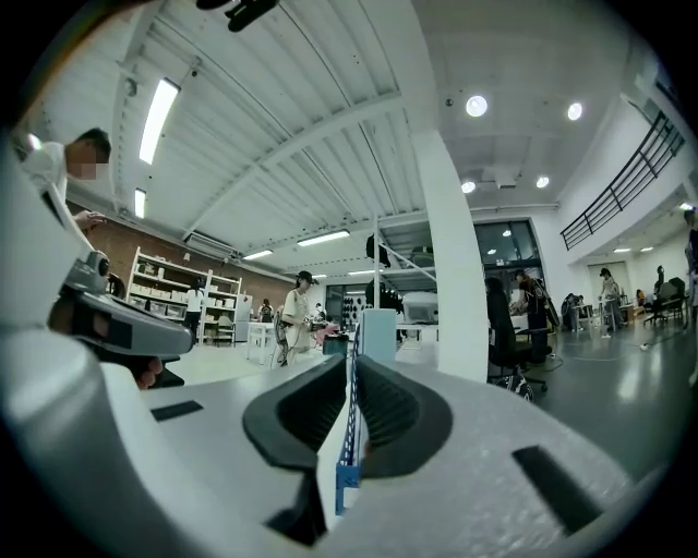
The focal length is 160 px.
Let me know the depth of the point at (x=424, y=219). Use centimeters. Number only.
128.3
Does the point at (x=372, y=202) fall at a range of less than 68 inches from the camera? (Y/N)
N
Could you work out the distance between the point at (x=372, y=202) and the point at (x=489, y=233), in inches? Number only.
225.2
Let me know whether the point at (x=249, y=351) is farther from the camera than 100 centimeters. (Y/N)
Y
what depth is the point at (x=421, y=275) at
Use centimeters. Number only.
133.6
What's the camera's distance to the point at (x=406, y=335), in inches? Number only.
106.1
